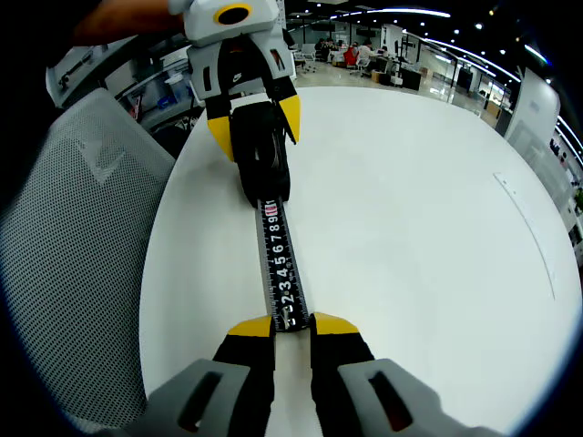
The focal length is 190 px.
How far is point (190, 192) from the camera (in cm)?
21.0
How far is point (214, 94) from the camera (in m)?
0.134
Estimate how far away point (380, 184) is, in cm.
20.0
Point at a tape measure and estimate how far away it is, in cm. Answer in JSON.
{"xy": [282, 282], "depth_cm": 13.0}
